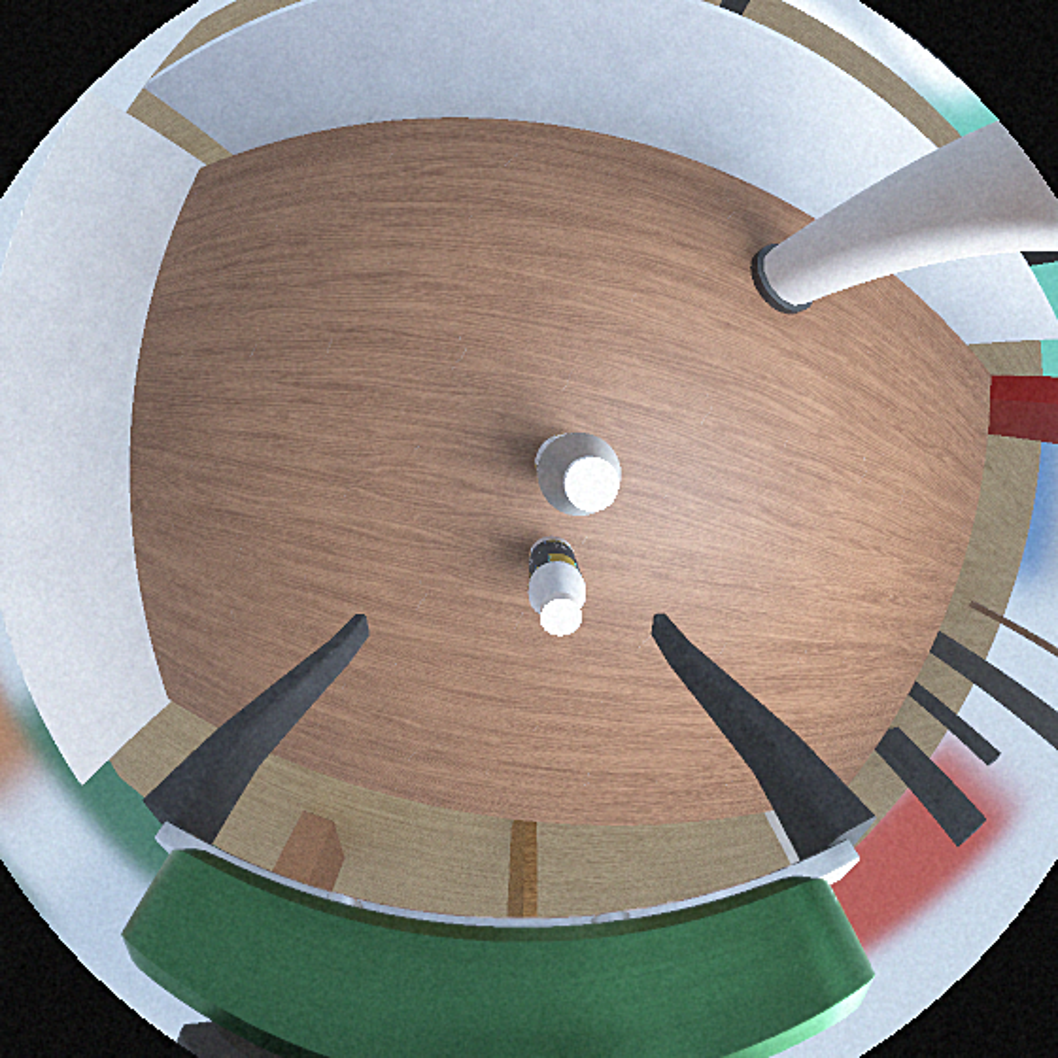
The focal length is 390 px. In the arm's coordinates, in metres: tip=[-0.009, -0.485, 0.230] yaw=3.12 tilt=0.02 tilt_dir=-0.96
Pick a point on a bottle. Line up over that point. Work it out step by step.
Bottle: pixel (556, 584)
Going straight down, the gripper lands at: (522, 502)
Error right in the image ~ 0.028 m
Error up in the image ~ -0.044 m
Image right, in the arm's axes = (cos(yaw), sin(yaw)) = (cos(3.12), sin(3.12)) = (-1.000, 0.022)
Image up, in the arm's axes = (-sin(yaw), cos(yaw)) = (-0.022, -1.000)
Move = error right * image right + error up * image up = 0.028 * (-1.000, 0.022) + (-0.044) * (-0.022, -1.000) = (-0.027, 0.045) m
Target = tip + move = (-0.009, -0.485) + (-0.027, 0.045) = (-0.036, -0.440) m
Distance to move = sqrt((-0.027)**2 + 0.045**2) = 0.052 m
Lined up before moving (within 0.02 m)? 0.052 >= 0.02, so no
